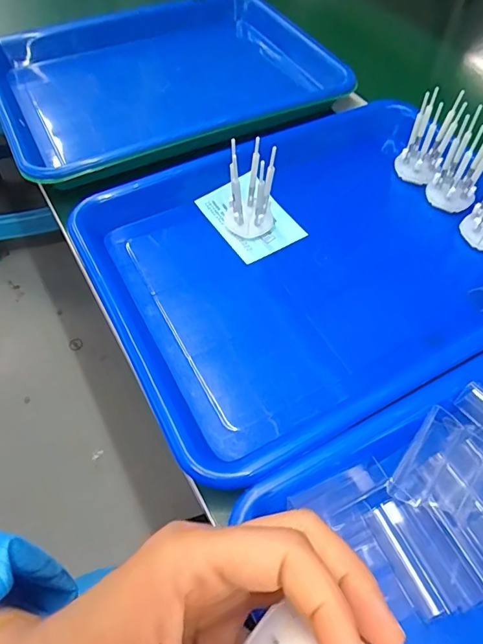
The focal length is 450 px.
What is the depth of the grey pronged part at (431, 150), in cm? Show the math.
Edge pixels: (462, 90), (418, 185)
Actual size ≈ 8.8 cm
Apparent size = √((462 − 418)² + (185 − 90)²) = 105 px
Depth = focal length × actual size / apparent size = 450 × 8.8 / 105 = 37.7 cm
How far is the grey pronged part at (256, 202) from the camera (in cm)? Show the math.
Edge pixels: (257, 136), (254, 239)
Actual size ≈ 7.8 cm
Apparent size = √((257 − 254)² + (239 − 136)²) = 103 px
Depth = focal length × actual size / apparent size = 450 × 7.8 / 103 = 34.1 cm
